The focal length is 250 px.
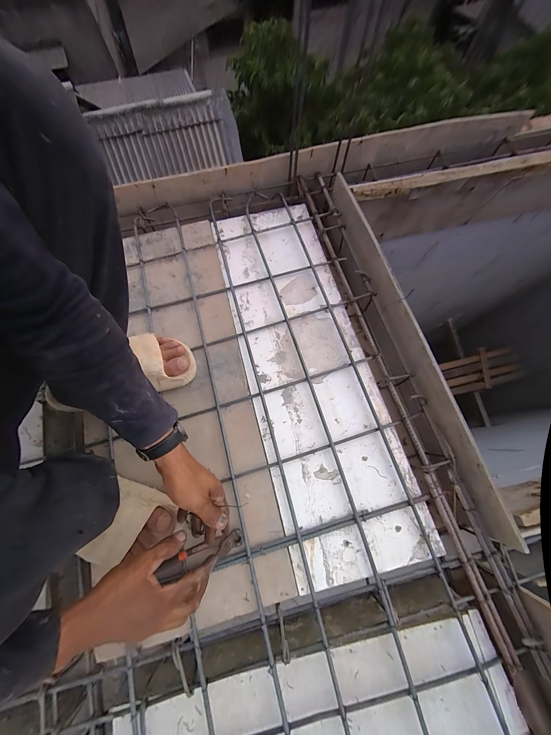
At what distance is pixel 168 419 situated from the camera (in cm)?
33.8

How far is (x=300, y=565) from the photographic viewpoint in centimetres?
45.2

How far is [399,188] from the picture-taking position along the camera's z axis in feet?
2.205

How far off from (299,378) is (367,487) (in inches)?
9.84

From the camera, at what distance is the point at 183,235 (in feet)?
2.177

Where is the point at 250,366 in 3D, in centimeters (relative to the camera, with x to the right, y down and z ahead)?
(-5.6, -0.1, 56.3)

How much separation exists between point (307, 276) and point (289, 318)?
0.125m

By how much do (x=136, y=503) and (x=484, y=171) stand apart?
43.64 inches

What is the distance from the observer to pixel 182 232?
26.52 inches

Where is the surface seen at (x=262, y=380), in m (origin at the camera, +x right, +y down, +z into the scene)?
(-0.029, 0.028, 0.556)

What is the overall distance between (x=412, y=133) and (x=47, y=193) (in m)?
0.842

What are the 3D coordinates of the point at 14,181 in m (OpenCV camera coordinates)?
(-0.225, -0.160, 0.218)

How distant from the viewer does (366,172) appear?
71.3cm

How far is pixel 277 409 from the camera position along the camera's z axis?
1.753 ft

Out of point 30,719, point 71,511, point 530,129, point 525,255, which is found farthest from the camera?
point 525,255

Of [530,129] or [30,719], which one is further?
[530,129]

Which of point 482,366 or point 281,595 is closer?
point 281,595

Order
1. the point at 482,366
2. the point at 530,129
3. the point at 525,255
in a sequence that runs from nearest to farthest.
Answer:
the point at 530,129
the point at 525,255
the point at 482,366

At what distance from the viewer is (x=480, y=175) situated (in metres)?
0.674

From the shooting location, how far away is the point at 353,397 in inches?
21.29

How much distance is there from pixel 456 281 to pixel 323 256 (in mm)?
1262

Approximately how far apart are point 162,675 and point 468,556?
1.940 feet

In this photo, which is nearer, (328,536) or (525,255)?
(328,536)
